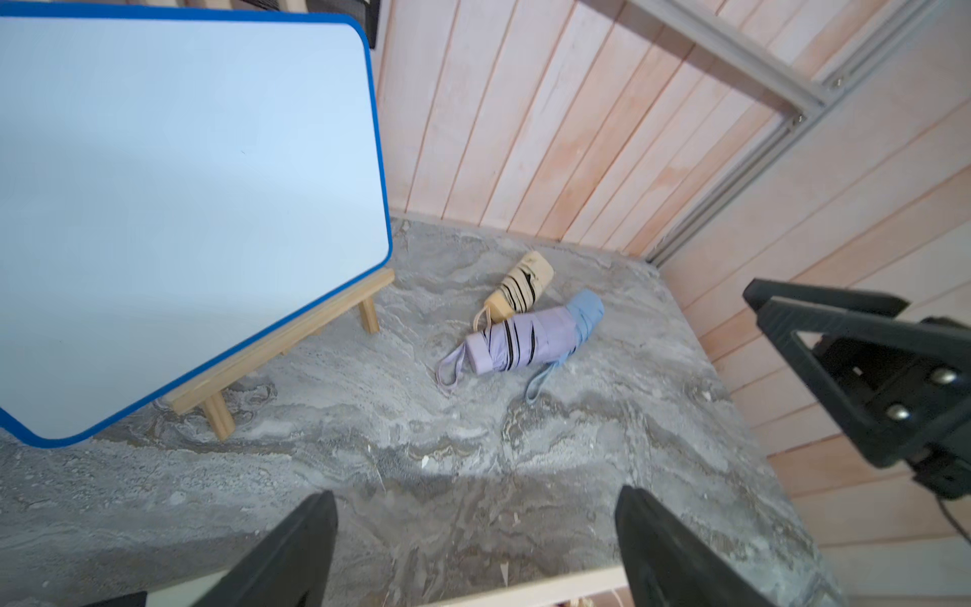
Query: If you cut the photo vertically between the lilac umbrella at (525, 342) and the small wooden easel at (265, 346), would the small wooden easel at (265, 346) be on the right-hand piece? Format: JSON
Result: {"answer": "no"}
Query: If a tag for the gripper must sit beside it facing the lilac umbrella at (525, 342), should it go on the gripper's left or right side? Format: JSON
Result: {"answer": "right"}
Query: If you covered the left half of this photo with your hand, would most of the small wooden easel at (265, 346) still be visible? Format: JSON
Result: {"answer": "no"}
